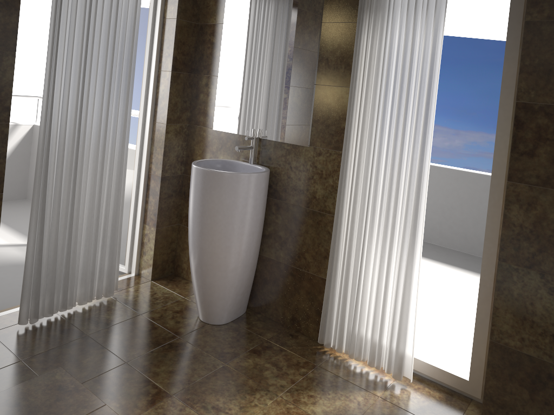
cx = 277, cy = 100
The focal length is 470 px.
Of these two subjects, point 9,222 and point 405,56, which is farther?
point 9,222

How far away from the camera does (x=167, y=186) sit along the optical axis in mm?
3208

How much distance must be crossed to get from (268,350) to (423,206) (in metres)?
1.12

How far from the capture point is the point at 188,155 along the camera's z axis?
3301 mm

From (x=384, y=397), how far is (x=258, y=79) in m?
1.80

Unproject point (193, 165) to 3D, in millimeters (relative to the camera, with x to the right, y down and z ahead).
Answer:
(-471, 372, 2654)

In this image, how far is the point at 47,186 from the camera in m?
2.50

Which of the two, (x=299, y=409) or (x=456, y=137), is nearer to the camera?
(x=299, y=409)

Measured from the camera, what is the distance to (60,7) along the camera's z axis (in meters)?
2.45

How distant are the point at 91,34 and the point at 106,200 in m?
0.98

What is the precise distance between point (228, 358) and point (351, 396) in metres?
0.62

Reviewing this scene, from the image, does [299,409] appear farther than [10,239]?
No

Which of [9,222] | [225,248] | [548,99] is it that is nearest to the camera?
[548,99]

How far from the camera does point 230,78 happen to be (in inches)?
121

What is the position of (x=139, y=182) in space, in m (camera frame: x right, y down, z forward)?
(-0.96, 0.57, 3.26)

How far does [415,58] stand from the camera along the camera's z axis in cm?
234

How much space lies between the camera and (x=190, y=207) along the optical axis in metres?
2.67

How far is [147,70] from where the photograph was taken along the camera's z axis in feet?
10.6

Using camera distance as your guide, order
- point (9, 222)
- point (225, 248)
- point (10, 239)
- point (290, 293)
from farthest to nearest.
point (9, 222) > point (10, 239) > point (290, 293) > point (225, 248)

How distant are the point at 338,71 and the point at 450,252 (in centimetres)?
289

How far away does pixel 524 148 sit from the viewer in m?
2.04

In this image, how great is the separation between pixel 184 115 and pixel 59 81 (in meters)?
0.96

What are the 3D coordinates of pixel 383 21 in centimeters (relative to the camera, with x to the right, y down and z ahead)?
(55, -41, 242)
